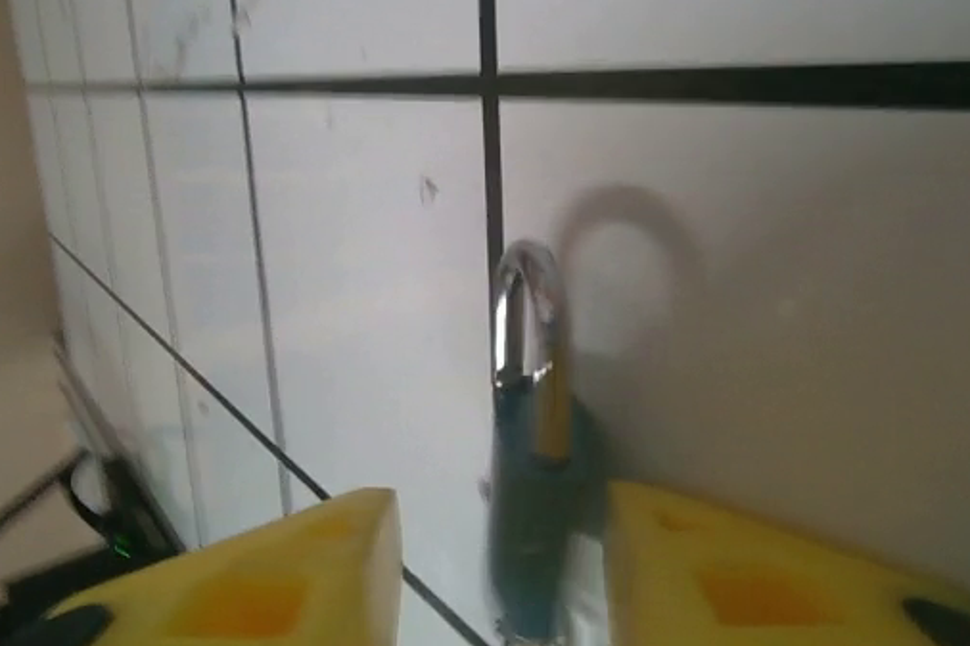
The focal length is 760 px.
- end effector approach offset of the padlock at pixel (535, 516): 0.4 in
